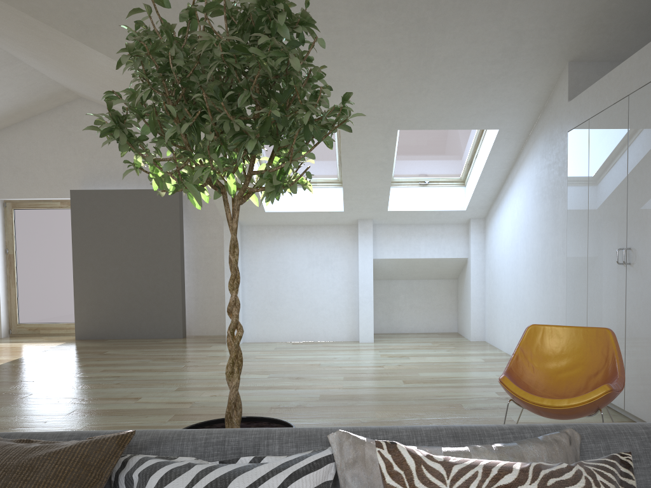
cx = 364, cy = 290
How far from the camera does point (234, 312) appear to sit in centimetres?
188

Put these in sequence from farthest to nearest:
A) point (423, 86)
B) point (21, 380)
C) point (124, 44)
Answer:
point (21, 380) → point (423, 86) → point (124, 44)

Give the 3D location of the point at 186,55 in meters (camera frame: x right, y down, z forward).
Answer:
(-0.57, -0.75, 1.80)

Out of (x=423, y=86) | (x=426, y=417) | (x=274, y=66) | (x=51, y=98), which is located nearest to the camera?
(x=274, y=66)

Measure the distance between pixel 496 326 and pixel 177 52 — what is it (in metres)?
6.22

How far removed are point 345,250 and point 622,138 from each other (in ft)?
15.0

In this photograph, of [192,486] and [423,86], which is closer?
[192,486]

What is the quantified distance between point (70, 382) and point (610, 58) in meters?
5.76

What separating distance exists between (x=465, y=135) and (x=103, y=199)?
212 inches

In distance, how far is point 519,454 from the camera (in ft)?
4.32

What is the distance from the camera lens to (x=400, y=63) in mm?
4885

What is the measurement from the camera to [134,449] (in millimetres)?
1439

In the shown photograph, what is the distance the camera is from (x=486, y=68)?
4.97 metres

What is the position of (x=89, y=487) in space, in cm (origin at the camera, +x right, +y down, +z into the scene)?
(-63, 45, 128)

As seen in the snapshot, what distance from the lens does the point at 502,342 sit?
705 centimetres

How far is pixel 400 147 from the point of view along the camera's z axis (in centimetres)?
683

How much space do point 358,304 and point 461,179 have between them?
222 centimetres

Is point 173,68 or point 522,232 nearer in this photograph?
point 173,68

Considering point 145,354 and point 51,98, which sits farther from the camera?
point 51,98

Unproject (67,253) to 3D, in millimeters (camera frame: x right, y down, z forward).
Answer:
(-4706, -586, 8946)

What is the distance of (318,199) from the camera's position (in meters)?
7.55

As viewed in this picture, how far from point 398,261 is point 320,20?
4151 mm

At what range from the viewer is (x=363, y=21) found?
4.43 metres
